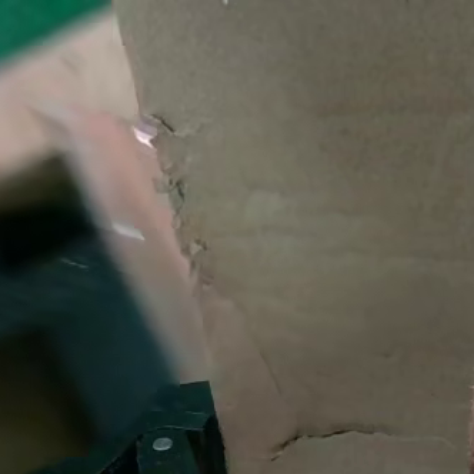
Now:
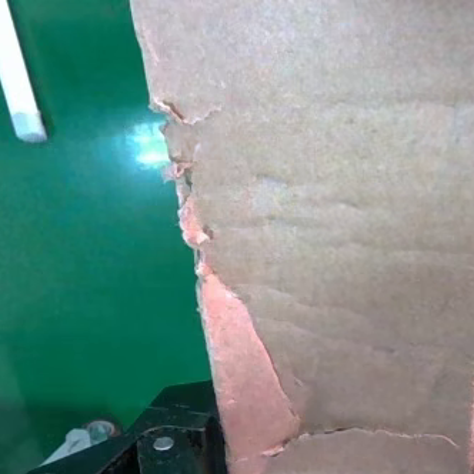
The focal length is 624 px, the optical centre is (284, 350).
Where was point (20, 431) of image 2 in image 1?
out of view
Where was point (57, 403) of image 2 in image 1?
out of view
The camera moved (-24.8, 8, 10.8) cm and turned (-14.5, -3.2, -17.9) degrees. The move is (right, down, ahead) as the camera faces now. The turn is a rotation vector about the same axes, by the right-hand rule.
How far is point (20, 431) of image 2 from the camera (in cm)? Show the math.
Match in image 1: out of view, so can't triangulate
Depth by eye: about 184.4 cm
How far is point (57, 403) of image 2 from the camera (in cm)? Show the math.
Match in image 1: out of view, so can't triangulate
Depth by eye: about 172.8 cm
